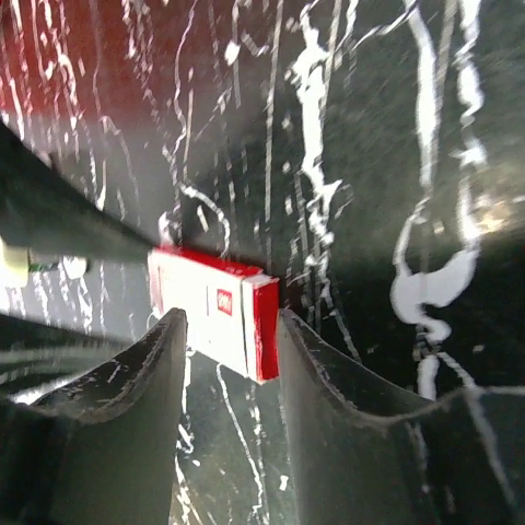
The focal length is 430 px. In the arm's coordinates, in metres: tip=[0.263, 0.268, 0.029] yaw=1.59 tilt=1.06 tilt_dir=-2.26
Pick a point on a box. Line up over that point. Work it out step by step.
Box: pixel (228, 298)
Where the gripper would land: (247, 318)
Error right in the picture ≈ -0.011 m
Error up in the picture ≈ 0.005 m
Picture right, in the arm's axes = (cos(yaw), sin(yaw)) = (cos(1.59), sin(1.59)) = (-0.019, 1.000)
Picture up, in the arm's axes = (-sin(yaw), cos(yaw)) = (-1.000, -0.019)
Move = error right * picture right + error up * picture up = -0.011 * (-0.019, 1.000) + 0.005 * (-1.000, -0.019) = (-0.005, -0.011) m
New position = tip + move = (0.263, 0.268) + (-0.005, -0.011) = (0.258, 0.257) m
Distance to move = sqrt((-0.005)^2 + (-0.011)^2) = 0.012 m
Lined up before moving (within 0.02 m)? 0.012 < 0.02, so yes
